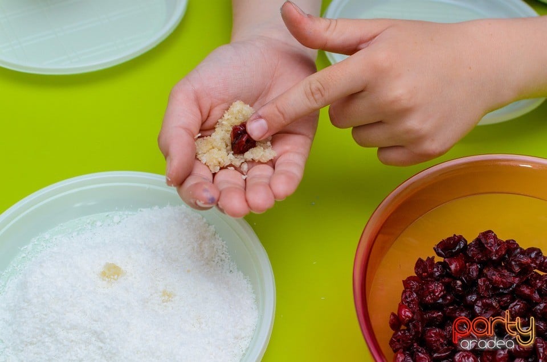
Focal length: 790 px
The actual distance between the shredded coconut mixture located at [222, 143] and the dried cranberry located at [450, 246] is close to 11.7cm.
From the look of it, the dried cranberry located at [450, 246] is 35.9cm from the camera.
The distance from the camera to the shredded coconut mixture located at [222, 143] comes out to 38.0cm.
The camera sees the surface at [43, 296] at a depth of 37.0cm.
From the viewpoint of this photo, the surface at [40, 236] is 40.9cm away.
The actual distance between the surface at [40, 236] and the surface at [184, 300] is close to 9.0cm.
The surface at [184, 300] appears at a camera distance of 37.5cm.
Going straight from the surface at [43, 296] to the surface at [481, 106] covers 23.0cm.
